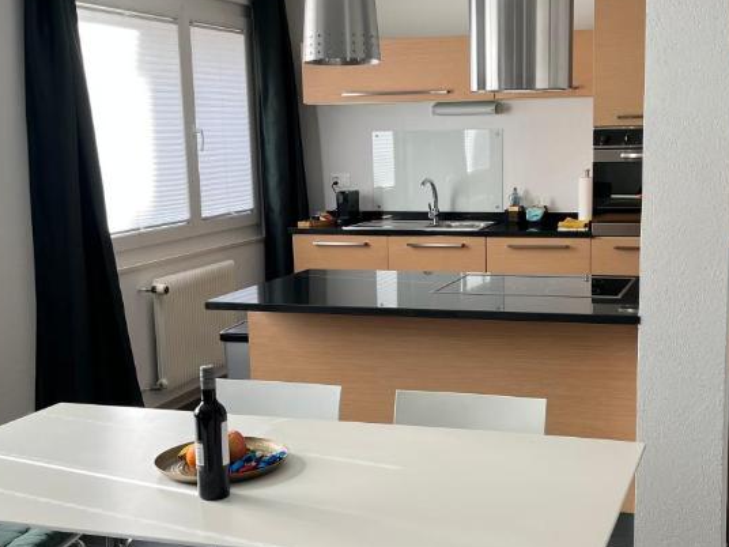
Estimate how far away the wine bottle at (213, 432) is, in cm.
230.5
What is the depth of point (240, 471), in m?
2.518
